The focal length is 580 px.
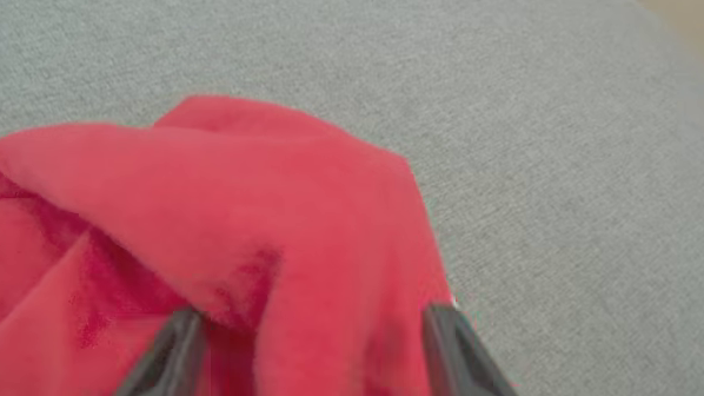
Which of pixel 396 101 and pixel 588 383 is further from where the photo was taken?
pixel 396 101

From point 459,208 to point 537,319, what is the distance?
62 millimetres

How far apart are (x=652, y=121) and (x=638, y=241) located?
0.401 ft

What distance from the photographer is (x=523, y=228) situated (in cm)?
28.7

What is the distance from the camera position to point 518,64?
388mm

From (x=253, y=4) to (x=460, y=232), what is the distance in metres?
0.167

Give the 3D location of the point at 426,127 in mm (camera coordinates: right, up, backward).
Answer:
(38, 34, -305)

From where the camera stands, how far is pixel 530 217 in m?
0.295

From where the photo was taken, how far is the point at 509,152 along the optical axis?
0.321 metres

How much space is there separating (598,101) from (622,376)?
20.2cm

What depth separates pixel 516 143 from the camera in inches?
12.98

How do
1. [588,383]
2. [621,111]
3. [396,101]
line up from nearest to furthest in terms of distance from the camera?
[588,383] → [396,101] → [621,111]

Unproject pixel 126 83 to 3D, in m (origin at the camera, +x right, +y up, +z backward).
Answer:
(-0.096, 0.048, -0.248)

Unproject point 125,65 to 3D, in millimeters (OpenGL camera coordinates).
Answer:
(-98, 57, -255)

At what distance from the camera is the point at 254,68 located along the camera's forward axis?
0.932ft

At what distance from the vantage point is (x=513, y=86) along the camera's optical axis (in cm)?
36.6

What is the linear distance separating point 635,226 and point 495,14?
0.579 feet

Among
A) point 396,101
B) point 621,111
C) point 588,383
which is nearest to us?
point 588,383

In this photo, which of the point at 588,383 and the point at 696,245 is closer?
the point at 588,383

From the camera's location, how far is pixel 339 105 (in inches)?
11.36

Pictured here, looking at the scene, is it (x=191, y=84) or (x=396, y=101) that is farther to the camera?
(x=396, y=101)

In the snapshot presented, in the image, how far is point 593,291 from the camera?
0.924 feet

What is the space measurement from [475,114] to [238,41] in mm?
131
